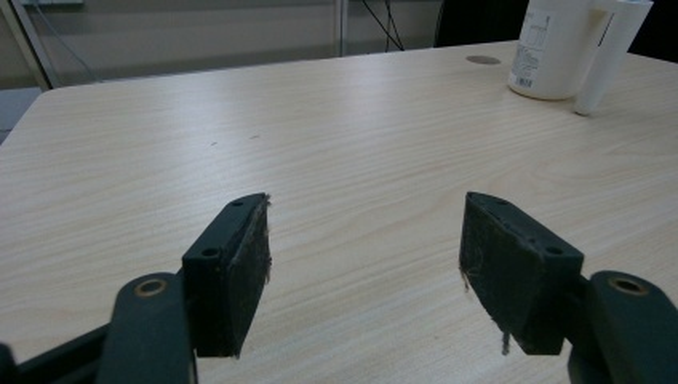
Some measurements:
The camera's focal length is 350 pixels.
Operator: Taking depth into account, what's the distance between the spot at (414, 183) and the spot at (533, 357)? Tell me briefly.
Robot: Around 12.5 cm.
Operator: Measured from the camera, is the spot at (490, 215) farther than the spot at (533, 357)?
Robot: No.
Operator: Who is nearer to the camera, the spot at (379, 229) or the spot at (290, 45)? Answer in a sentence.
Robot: The spot at (379, 229) is in front.
